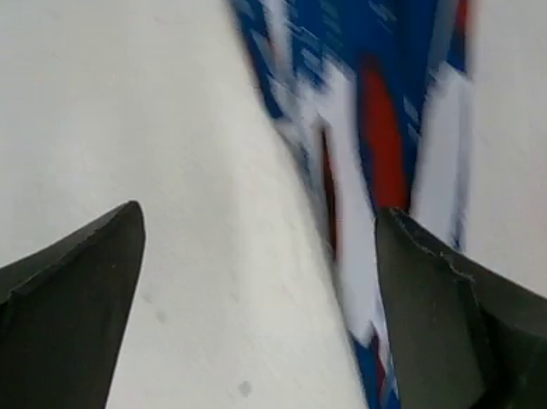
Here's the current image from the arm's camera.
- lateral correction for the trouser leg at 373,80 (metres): right: 0.066
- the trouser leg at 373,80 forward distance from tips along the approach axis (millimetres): 191
